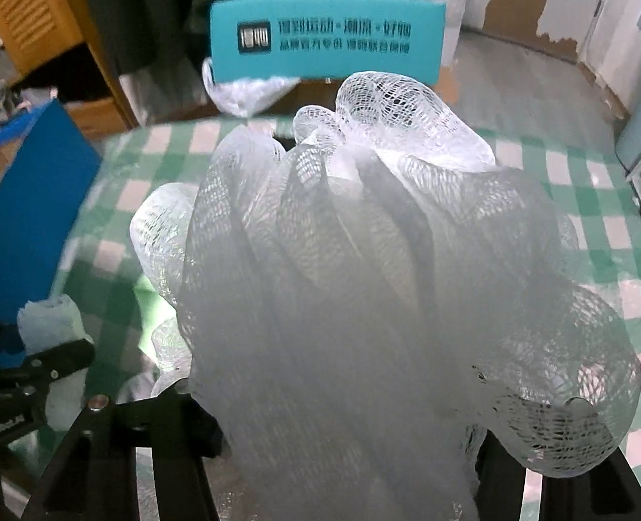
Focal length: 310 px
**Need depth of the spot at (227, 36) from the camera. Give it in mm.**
About 361 mm

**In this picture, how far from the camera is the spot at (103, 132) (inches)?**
About 29.4 in

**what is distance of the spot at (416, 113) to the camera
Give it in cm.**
About 19.2 cm

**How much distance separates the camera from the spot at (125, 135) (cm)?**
About 30.2 cm

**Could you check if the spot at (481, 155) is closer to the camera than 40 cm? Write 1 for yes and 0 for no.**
1

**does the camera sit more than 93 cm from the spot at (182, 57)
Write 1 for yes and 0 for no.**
0

